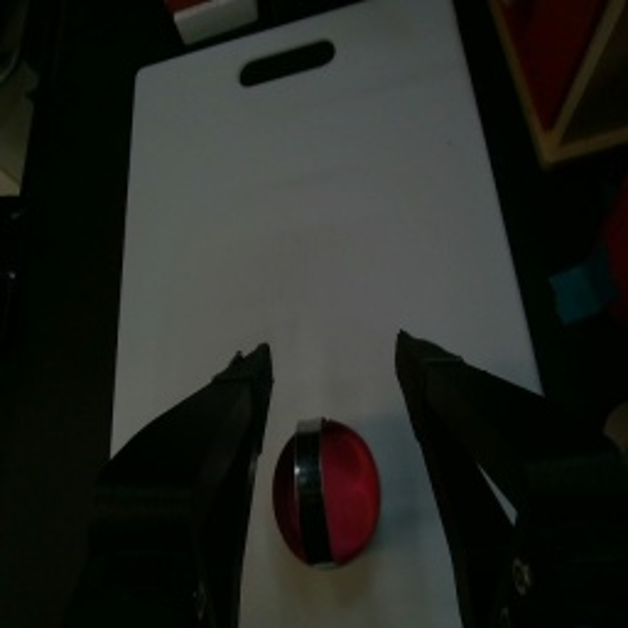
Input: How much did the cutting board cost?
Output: I can't tell the price of the board from the photo.
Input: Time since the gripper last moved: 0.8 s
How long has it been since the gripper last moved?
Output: It has been 0.8 seconds since the gripper last moved.
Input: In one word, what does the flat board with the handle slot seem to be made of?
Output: Plastic
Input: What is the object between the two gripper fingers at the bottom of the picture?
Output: a red, rounded object with a dark stripe
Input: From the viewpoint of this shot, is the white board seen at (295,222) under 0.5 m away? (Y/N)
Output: Y
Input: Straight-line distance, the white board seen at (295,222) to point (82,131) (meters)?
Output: approximately 0.224 m
